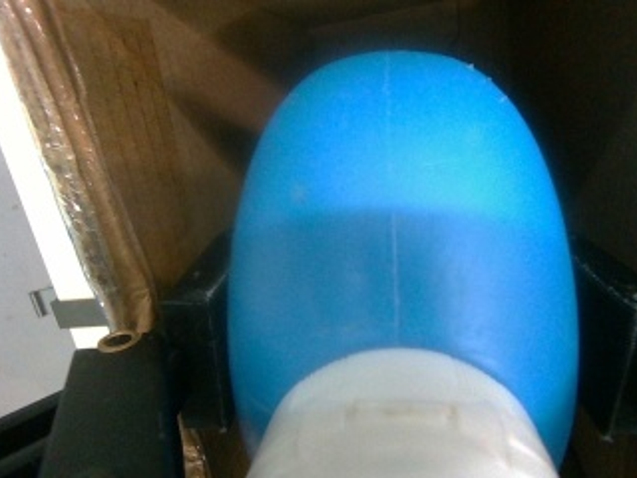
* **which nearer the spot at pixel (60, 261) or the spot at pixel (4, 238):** The spot at pixel (60, 261)
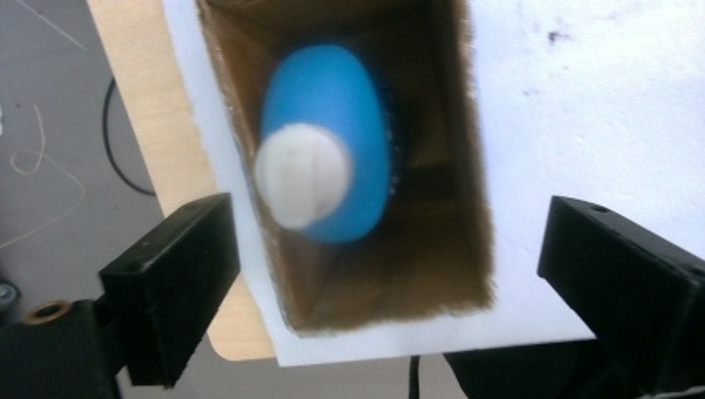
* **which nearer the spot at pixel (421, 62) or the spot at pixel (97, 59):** The spot at pixel (421, 62)
